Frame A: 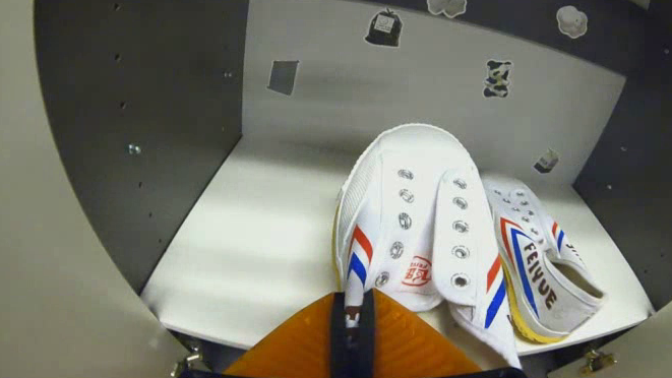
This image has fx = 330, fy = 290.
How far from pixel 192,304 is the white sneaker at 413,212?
17.0 cm
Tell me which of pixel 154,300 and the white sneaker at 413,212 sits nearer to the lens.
the white sneaker at 413,212
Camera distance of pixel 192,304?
20.6 cm
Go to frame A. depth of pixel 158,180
21.4 cm
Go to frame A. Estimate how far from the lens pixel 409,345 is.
9.8 cm
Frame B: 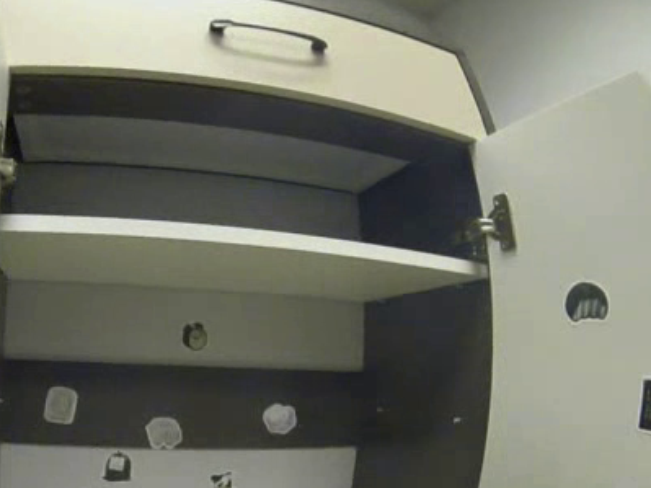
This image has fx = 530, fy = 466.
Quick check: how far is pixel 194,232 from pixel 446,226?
34.7 cm
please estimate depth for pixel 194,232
44.3 cm
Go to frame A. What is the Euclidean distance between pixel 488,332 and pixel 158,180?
23.2 cm
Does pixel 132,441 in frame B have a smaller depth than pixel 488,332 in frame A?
no
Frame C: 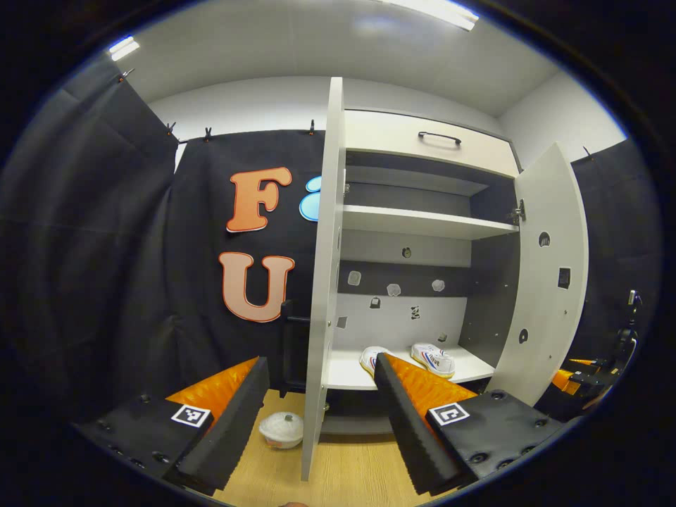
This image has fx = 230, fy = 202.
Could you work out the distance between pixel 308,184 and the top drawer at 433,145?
59.4 cm
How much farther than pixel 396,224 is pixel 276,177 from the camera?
34.3 cm
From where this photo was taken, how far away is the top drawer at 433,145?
48.3 cm
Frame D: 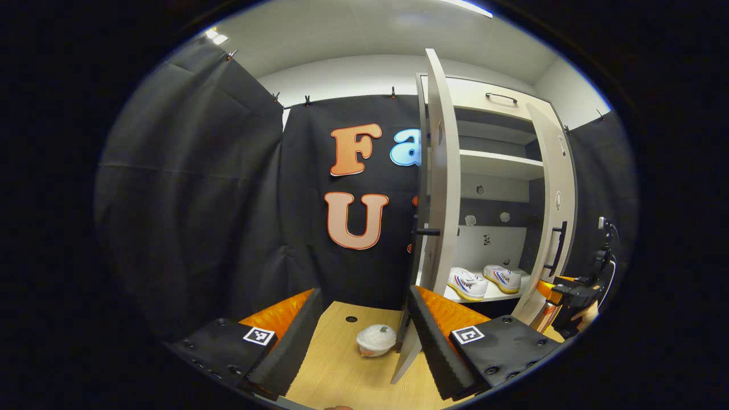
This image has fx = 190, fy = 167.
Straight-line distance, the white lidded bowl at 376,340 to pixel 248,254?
65.2 cm
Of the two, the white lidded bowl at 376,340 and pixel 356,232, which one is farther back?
pixel 356,232
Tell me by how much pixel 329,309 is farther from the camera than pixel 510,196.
20.8 cm
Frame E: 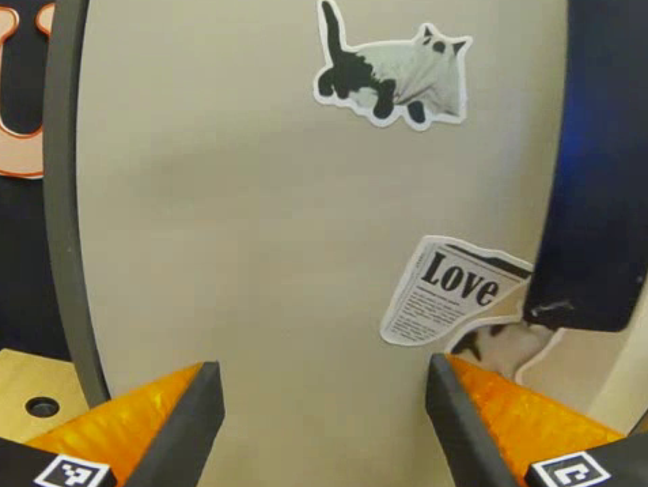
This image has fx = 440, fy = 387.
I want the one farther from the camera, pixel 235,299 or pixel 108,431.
pixel 235,299
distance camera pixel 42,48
49.5 cm
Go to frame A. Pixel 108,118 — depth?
14.1 cm
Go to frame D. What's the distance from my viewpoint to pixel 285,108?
105.0 cm
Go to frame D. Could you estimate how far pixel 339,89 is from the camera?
108.8 cm
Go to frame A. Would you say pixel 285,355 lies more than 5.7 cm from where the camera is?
yes
